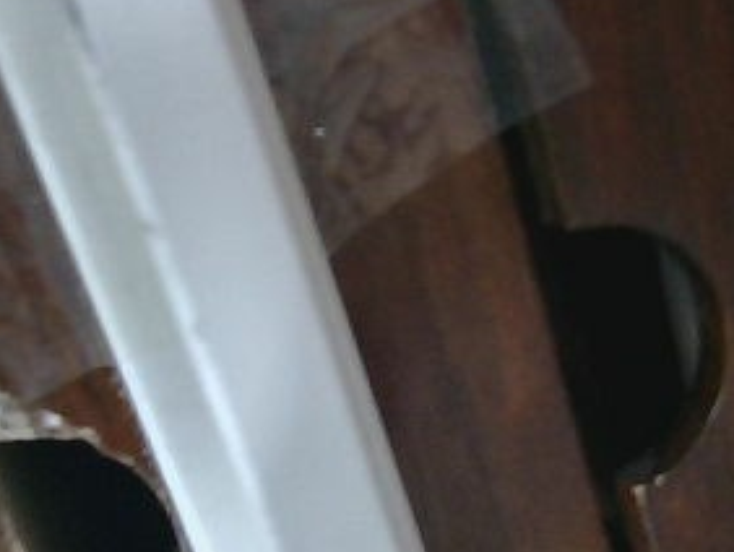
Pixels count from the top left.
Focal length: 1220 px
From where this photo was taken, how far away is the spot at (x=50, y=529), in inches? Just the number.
6.1
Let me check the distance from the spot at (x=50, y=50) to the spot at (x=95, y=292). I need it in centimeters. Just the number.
2.9
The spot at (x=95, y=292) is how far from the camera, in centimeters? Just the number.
14.4
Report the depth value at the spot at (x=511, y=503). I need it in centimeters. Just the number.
16.5
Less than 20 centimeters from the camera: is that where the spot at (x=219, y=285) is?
Yes.
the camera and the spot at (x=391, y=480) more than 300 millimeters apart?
No.
